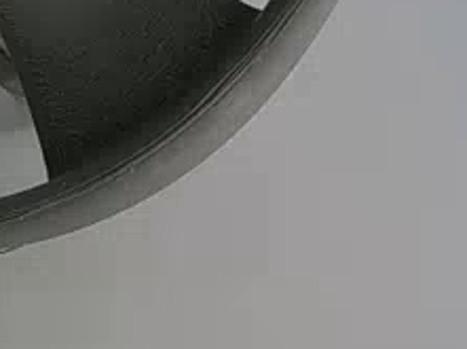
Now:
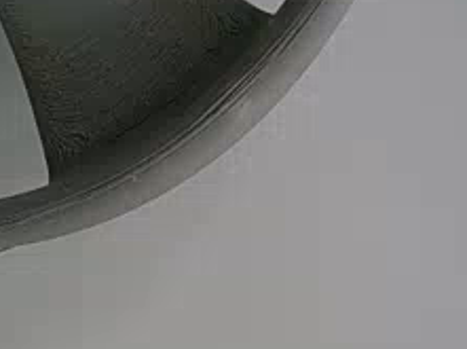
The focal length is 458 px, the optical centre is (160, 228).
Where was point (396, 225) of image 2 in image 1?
[275, 291]
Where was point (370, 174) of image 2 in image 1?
[259, 261]
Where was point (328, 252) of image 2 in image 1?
[237, 308]
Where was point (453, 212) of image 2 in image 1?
[306, 283]
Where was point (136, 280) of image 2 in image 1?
[119, 329]
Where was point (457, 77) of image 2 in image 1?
[304, 205]
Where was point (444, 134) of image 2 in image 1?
[299, 238]
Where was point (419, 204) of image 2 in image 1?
[287, 278]
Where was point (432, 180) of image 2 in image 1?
[293, 264]
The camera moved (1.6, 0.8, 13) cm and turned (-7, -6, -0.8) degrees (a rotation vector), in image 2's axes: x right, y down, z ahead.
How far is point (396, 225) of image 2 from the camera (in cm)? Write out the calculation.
Same point in image 1: (275, 291)
Lens distortion: small
Corrected for the turn = (275, 291) rotated by (7, 6, 0.8) degrees = (326, 238)
Disparity in x = 326 - 396 = -70 px
Pixels from centre = 326 - 160 = 166 px
Depth = (focal length * move right - pixels from centre * move ahead) / disparity = (458 * 1.6 - 166 * 13) / (-70) = (732.8 - 2158) / (-70) = -1425.2 / (-70) = 20.4 cm
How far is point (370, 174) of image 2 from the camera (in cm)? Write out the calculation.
Same point in image 1: (259, 261)
Lens distortion: small
Corrected for the turn = (259, 261) rotated by (7, 6, 0.8) degrees = (310, 207)
Disparity in x = 310 - 370 = -60 px
Pixels from centre = 310 - 160 = 150 px
Depth = (focal length * move right - pixels from centre * move ahead) / disparity = (458 * 1.6 - 150 * 13) / (-60) = (732.8 - 1950) / (-60) = -1217.2 / (-60) = 20.3 cm
